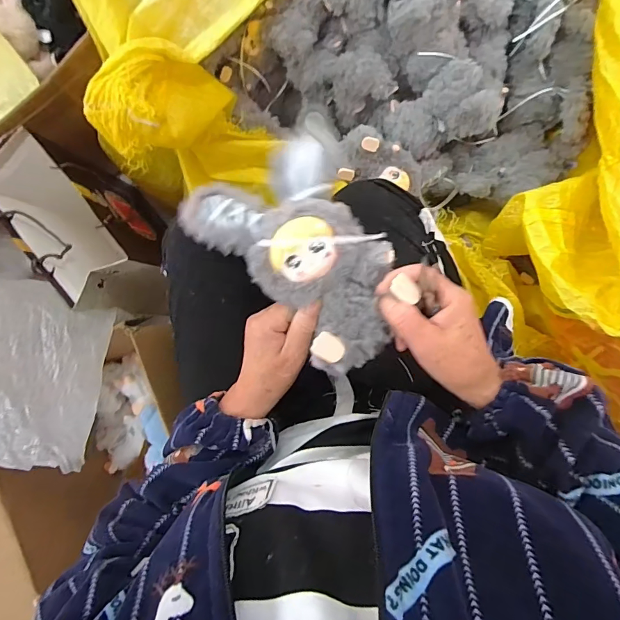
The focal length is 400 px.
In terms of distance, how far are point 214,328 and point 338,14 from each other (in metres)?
0.549

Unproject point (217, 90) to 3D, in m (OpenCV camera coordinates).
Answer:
(-0.143, -0.340, 0.615)

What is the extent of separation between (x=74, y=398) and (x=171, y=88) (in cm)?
42.5

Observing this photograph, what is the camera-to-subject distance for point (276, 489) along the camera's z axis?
0.278 metres

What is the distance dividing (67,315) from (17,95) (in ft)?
1.275

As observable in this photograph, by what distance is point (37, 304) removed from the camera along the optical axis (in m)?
0.526

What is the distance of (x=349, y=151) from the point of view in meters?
0.619

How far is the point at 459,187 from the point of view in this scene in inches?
26.22

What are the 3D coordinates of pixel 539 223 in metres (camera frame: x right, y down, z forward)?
(0.314, -0.119, 0.545)

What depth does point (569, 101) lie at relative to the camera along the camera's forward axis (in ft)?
2.050

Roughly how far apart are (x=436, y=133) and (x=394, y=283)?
43.6 cm

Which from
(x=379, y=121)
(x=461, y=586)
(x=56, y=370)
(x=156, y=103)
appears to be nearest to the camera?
(x=461, y=586)

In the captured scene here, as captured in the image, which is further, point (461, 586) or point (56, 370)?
point (56, 370)

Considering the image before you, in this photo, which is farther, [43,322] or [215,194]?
[43,322]

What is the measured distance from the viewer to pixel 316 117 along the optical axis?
698mm

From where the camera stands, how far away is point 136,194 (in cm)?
89.9

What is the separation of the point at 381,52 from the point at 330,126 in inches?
5.38

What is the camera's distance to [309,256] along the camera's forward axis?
13.22 inches

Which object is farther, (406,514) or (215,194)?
(215,194)

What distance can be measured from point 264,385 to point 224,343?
0.266ft

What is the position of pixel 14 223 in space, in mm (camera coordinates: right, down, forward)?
(-462, -135, 621)

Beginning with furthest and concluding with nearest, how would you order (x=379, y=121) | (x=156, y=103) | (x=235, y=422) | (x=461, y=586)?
(x=379, y=121)
(x=156, y=103)
(x=235, y=422)
(x=461, y=586)

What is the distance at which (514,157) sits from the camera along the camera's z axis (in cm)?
69.5
